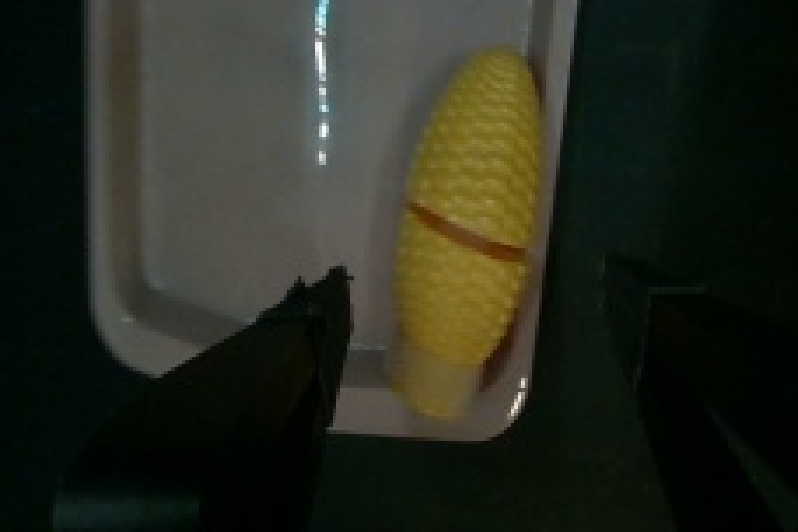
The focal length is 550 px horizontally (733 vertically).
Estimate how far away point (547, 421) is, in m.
0.182
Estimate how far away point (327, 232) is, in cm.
18.3
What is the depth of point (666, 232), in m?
0.169
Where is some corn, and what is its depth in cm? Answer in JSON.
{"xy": [467, 222], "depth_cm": 14.2}
